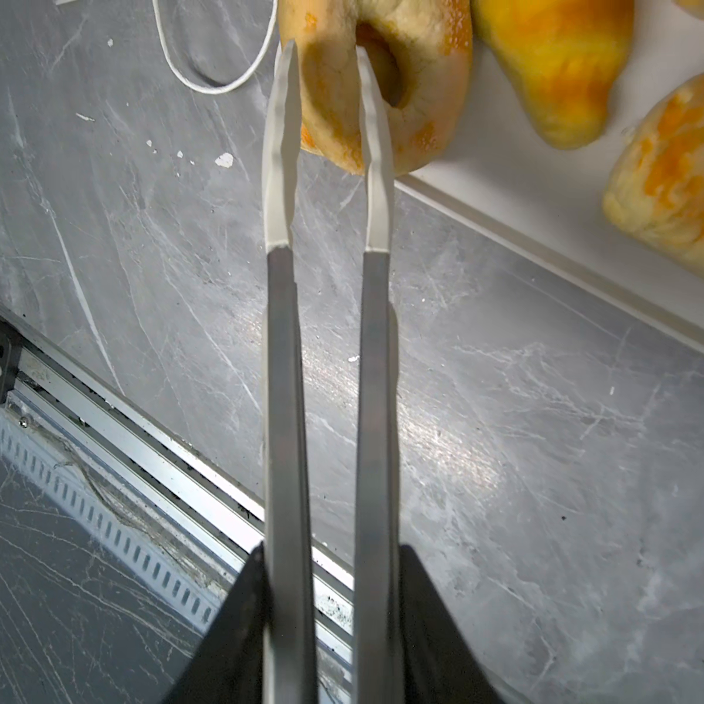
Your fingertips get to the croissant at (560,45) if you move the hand 3.7 inches to the right, 4.5 inches up and 5.0 inches forward.
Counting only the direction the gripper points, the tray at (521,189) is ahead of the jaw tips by 5.8 inches.
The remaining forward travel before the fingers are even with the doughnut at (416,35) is 5.2 inches.
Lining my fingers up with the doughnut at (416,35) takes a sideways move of 1.4 inches to the right.
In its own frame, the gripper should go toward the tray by 3.9 inches to the right and 2.4 inches up.
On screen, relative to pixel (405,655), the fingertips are higher.
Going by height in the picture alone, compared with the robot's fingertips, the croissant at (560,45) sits higher.
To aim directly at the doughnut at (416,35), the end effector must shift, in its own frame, up.
